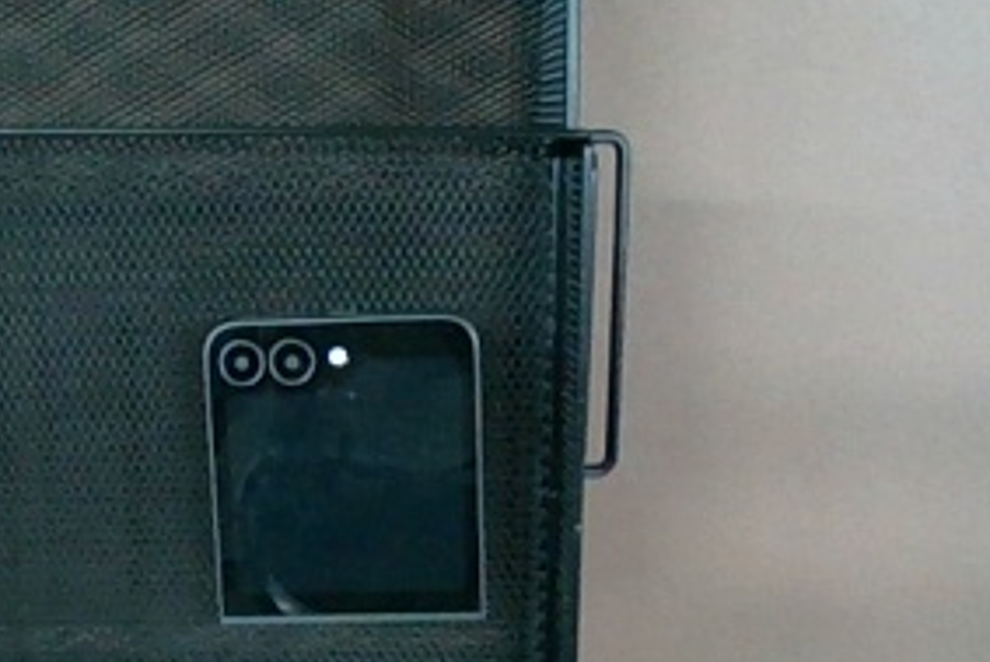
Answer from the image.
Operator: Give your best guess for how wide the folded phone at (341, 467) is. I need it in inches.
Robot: 2.8
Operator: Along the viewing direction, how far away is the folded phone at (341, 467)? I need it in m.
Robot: 0.359
